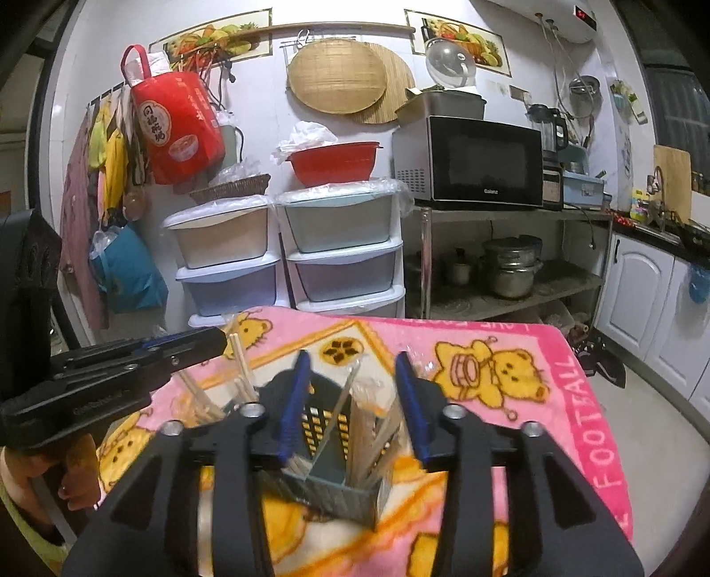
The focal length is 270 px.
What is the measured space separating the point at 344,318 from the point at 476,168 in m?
0.575

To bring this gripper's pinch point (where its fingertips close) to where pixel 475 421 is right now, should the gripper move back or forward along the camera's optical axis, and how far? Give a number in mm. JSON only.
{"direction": "back", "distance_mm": 56}

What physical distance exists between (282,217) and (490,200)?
24.45 inches

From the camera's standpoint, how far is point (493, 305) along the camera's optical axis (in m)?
0.920

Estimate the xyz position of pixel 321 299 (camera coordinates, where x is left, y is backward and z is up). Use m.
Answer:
(0.093, -0.840, -0.024)

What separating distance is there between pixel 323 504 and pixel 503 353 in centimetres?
41.5

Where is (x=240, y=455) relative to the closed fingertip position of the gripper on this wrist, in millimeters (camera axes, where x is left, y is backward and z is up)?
(32, 69, -8)

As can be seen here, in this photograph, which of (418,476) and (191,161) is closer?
(418,476)

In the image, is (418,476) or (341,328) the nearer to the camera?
(418,476)

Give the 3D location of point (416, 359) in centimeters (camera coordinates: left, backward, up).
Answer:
(-11.9, -48.1, -12.4)

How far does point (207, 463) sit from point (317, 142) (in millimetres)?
895

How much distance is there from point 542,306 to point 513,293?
34.5 cm

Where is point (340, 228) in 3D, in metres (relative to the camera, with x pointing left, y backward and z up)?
(0.032, -0.735, 0.175)

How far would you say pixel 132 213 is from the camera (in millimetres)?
759

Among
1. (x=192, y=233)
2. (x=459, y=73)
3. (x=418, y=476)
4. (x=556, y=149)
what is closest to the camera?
(x=418, y=476)

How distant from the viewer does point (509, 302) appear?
92.1 cm

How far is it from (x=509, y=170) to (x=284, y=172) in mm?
786

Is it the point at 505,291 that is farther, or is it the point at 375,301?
the point at 505,291

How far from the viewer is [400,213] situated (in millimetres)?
781

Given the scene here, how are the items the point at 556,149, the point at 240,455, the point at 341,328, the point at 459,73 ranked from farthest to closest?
the point at 459,73 > the point at 556,149 > the point at 341,328 > the point at 240,455

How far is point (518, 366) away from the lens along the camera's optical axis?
41.5cm

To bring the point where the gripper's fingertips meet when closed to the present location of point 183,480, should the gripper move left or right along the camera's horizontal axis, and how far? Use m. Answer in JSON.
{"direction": "left", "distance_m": 0.048}

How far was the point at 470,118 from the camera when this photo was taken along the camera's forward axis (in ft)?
2.173

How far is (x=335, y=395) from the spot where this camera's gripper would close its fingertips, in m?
0.119

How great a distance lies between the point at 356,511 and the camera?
0.646 feet

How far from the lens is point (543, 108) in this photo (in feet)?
2.278

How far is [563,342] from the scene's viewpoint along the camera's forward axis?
445mm
